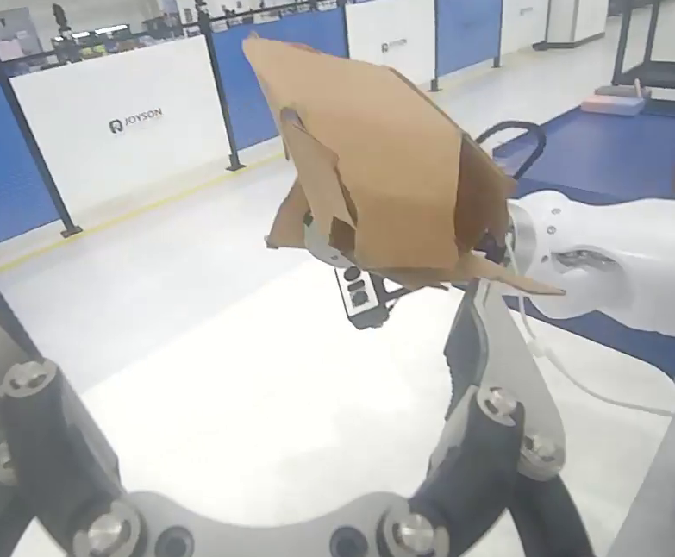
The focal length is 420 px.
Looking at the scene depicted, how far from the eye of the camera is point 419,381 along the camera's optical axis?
1.922ft

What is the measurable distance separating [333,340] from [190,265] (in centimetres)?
185.1

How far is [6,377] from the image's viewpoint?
73 mm

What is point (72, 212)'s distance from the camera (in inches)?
111.35

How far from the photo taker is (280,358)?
635 mm

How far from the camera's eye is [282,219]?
0.952 ft

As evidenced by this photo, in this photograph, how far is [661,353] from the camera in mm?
645

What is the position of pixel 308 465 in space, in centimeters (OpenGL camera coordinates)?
(-3.4, -21.8, -48.7)

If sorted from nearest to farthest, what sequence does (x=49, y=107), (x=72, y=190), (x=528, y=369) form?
(x=528, y=369)
(x=49, y=107)
(x=72, y=190)

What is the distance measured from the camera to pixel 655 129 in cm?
93.3

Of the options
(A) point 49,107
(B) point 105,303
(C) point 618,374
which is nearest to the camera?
(C) point 618,374

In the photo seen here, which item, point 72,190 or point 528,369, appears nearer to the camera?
point 528,369

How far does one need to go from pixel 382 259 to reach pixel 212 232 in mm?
2598

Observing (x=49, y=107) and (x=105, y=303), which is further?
(x=49, y=107)

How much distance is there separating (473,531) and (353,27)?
4.483m

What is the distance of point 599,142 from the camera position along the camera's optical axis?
0.873 meters

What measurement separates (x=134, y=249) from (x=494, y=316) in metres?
2.781

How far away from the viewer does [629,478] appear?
18.06 inches

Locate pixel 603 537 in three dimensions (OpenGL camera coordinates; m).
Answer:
(0.247, -0.240, -0.413)

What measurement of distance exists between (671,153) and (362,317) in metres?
0.766

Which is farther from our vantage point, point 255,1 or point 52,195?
point 255,1

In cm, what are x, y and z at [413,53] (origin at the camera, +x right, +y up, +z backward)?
(82.0, 241.5, -449.2)

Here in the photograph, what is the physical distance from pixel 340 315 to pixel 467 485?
641 mm
